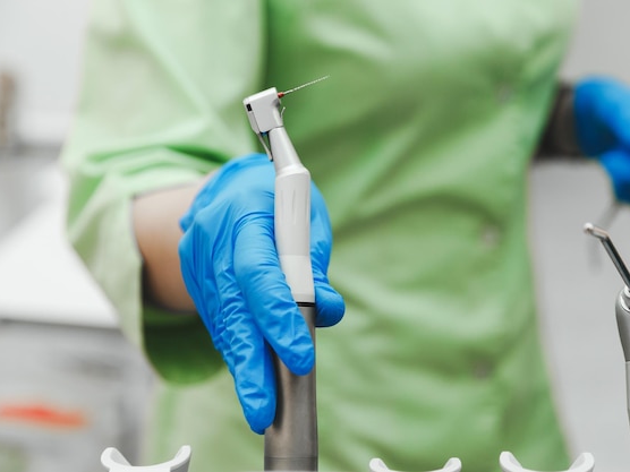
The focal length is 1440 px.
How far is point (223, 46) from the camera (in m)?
0.949
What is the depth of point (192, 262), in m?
0.770
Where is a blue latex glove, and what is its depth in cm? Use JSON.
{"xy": [252, 281], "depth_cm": 67.3}
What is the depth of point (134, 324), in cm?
88.6
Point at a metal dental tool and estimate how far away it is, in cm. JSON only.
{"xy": [298, 274], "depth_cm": 66.7}
